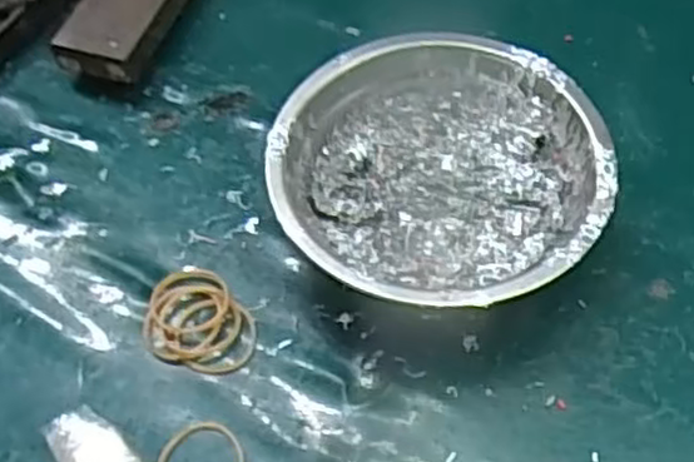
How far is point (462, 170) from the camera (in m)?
0.32
